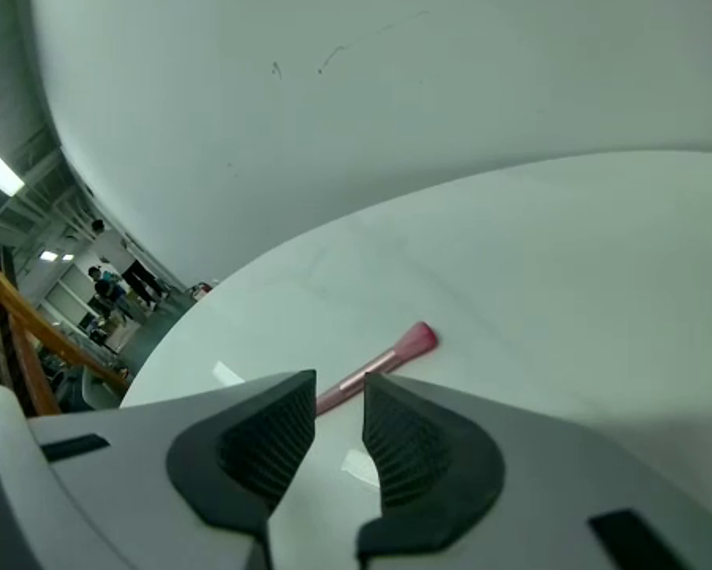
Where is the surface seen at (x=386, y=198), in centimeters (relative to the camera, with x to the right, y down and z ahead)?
(4.4, -12.1, 32.1)

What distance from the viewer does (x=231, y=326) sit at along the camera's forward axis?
286 millimetres

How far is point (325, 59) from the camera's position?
195mm

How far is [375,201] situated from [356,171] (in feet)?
0.172

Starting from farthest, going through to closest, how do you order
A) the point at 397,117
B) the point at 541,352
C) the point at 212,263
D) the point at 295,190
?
the point at 212,263, the point at 295,190, the point at 397,117, the point at 541,352

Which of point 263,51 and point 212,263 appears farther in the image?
point 212,263

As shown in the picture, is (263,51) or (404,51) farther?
(263,51)

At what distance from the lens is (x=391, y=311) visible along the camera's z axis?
0.189 meters

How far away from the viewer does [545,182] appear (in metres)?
0.188

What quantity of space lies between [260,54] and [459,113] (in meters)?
0.255

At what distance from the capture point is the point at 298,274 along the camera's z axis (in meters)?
0.288

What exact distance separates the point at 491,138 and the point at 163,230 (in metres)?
1.400

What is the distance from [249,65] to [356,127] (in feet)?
0.580

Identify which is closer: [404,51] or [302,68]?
[404,51]

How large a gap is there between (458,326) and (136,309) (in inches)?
182.52

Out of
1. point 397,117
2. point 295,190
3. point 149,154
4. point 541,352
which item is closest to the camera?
point 541,352

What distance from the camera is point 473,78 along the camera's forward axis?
0.162 m

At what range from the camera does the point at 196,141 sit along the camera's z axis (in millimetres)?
384

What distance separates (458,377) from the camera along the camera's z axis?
0.440 ft

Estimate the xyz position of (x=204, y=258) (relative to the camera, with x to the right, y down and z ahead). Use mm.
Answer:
(-701, -110, 989)

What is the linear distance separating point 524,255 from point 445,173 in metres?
0.146

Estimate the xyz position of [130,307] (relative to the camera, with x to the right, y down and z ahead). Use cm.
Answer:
(-364.3, 47.6, 300.2)

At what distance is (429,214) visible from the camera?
0.243m
